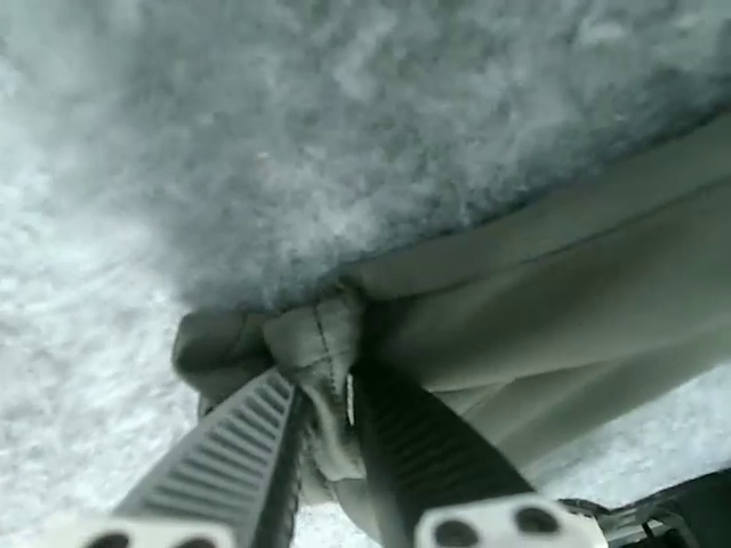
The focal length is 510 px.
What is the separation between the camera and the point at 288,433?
97 millimetres

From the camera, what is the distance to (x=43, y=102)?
7.3 cm

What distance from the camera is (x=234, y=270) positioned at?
102mm

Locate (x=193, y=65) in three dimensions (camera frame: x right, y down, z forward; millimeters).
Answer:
(-24, -30, 74)

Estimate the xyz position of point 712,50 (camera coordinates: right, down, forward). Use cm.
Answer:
(6.0, -3.9, 8.8)

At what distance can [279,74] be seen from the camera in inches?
3.03

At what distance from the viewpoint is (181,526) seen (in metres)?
0.07

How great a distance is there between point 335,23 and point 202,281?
0.05m

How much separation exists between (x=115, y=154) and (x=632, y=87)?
0.09m

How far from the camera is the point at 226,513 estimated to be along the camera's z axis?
78 mm

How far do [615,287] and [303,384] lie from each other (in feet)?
0.23

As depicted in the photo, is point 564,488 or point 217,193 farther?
point 564,488

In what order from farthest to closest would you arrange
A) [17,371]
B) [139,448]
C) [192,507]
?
[139,448] → [17,371] → [192,507]

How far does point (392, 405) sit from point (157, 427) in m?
0.07

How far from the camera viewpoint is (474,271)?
0.347 ft

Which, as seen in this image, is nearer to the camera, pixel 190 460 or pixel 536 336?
pixel 190 460

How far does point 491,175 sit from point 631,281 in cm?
4.0

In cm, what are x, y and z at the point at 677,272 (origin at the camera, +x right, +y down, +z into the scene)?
(6.6, -0.1, 11.0)

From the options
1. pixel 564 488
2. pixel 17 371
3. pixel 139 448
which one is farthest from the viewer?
pixel 564 488

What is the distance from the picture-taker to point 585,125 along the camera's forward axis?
94mm

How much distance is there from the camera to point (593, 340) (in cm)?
11.7

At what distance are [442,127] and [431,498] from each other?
2.40 inches

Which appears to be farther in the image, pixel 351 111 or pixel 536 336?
pixel 536 336
